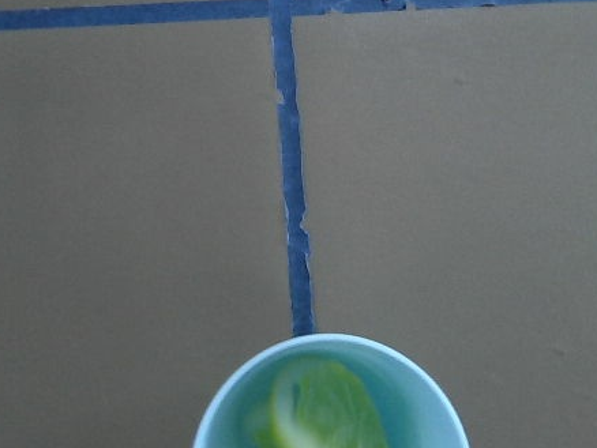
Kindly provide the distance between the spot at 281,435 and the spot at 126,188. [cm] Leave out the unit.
12.3
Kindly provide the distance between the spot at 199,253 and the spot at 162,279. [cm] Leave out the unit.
1.9
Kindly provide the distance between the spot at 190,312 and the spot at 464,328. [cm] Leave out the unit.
11.5
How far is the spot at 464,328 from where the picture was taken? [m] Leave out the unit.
0.267
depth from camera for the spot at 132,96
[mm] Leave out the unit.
278
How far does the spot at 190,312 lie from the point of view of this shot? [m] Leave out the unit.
0.262
